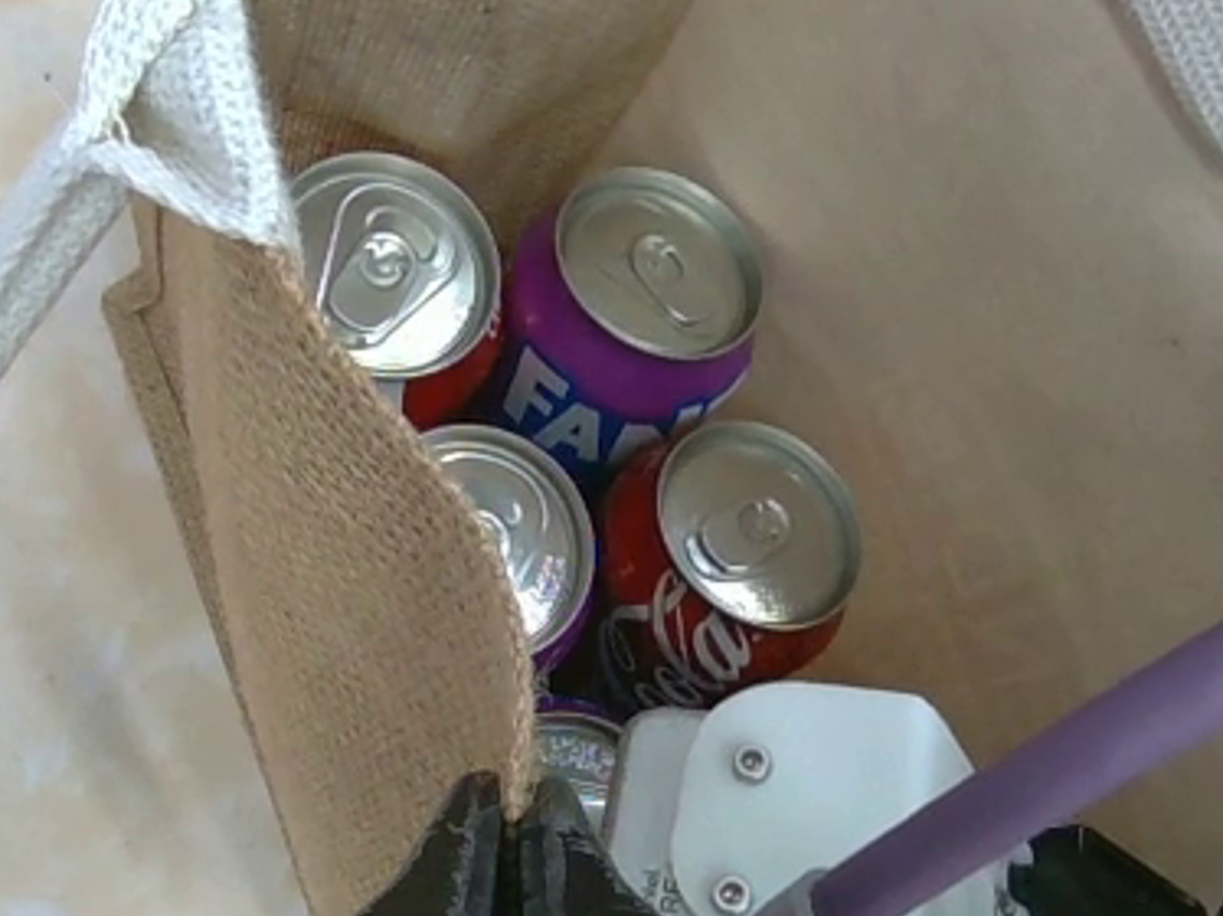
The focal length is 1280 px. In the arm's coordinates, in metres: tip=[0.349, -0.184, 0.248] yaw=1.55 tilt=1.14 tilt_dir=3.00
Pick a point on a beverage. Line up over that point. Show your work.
Beverage: at (400, 253)
Spot straight below the gripper: (321, 913)
Error right in the picture ≈ 0.000 m
Error up in the picture ≈ 0.137 m
Picture right, in the arm's axes = (cos(yaw), sin(yaw)) = (cos(1.55), sin(1.55)) = (0.021, 1.000)
Picture up, in the arm's axes = (-sin(yaw), cos(yaw)) = (-1.000, 0.021)
Move = error right × picture right + error up × picture up = 0.000 × (0.021, 1.000) + 0.137 × (-1.000, 0.021) = (-0.137, 0.003) m
New position = tip + move = (0.349, -0.184) + (-0.137, 0.003) = (0.212, -0.181) m
Distance to move = √((-0.137)² + 0.003²) = 0.137 m
Lined up before moving (within 0.02 m)? 0.137 ≥ 0.02, so no
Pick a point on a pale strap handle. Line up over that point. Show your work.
Pale strap handle: at (168, 57)
Spot straight below the gripper: (321, 913)
Error right in the picture ≈ -0.043 m
Error up in the picture ≈ 0.069 m
Picture right, in the arm's axes = (cos(yaw), sin(yaw)) = (cos(1.55), sin(1.55)) = (0.021, 1.000)
Picture up, in the arm's axes = (-sin(yaw), cos(yaw)) = (-1.000, 0.021)
Move = error right × picture right + error up × picture up = -0.043 × (0.021, 1.000) + 0.069 × (-1.000, 0.021) = (-0.070, -0.042) m
New position = tip + move = (0.349, -0.184) + (-0.070, -0.042) = (0.279, -0.226) m
Distance to move = √((-0.070)² + (-0.042)²) = 0.082 m
Lined up before moving (within 0.02 m)? 0.082 ≥ 0.02, so no
